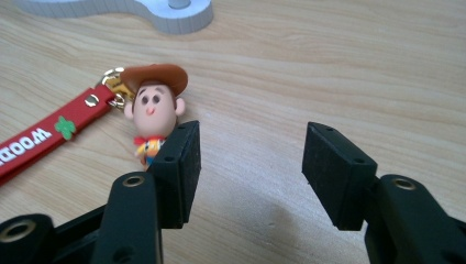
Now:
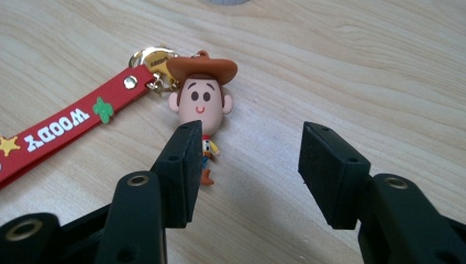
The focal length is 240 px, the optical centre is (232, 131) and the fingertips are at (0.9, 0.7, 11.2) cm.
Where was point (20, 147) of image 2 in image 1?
out of view
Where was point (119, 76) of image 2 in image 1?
[80, 96]
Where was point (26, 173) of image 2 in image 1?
out of view
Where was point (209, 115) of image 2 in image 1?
[159, 116]
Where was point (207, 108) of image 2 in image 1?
[156, 109]
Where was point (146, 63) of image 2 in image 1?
[108, 84]
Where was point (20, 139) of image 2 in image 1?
out of view
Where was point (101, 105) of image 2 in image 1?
[63, 123]
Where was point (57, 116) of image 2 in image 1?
[18, 136]
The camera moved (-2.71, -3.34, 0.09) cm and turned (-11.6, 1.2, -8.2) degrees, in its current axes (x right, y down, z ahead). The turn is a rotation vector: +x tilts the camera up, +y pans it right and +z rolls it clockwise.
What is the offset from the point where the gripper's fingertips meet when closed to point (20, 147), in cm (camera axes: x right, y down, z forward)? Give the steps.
Match in image 1: out of view, so can't triangulate
Estimated depth ≈ 12.1 cm
Right of the camera = (x - centre x) × depth / focal length = (20 - 232) × 12.1 / 240 = -10.7 cm
Down from the camera = (y - centre y) × depth / focal length = (147 - 131) × 12.1 / 240 = 0.8 cm
From the fingertips = (right, down, depth) - fingertips = (-10.7, 0.8, 12.1) - (0.9, 0.7, 11.2) = (-11.6, 0.1, 0.9) cm
Is that point where the fingertips would close? no
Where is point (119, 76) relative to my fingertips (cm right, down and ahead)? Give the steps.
Match in image 1: (80, 96)
Lens distortion: small
Corrected for the turn = (80, 96) rotated by (11.6, -1.2, 8.2) degrees = (74, 19)
Parallax in y = 19 - 76 = -57 px
Pixels from centre = 19 - 131 = -112 px
Depth = (focal length × move down - pixels from centre × move ahead) / parallax = (240 × (-3.34) - (-112) × 0.09) / (-57) = (-801.6 - (-10.08)) / (-57) = -791.52 / (-57) = 13.9 cm
Right of the camera = (x - centre x) × depth / focal length = (119 - 232) × 13.9 / 240 = -6.5 cm
Down from the camera = (y - centre y) × depth / focal length = (76 - 131) × 13.9 / 240 = -3.2 cm
From the fingertips = (right, down, depth) - fingertips = (-6.5, -3.2, 13.9) - (0.9, 0.7, 11.2) = (-7.4, -3.9, 2.7) cm
Is that point where the fingertips would close? no
